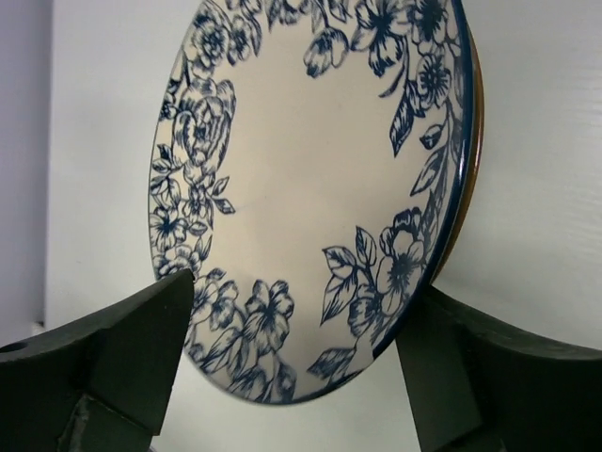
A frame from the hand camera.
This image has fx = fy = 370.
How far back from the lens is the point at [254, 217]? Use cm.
about 19.2 cm
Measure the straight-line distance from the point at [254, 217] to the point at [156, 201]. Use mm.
about 89 mm
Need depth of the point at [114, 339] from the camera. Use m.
about 0.088 m
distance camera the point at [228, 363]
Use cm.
about 17.8 cm
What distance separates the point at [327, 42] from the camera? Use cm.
about 16.0 cm
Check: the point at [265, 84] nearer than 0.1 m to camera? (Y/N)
N
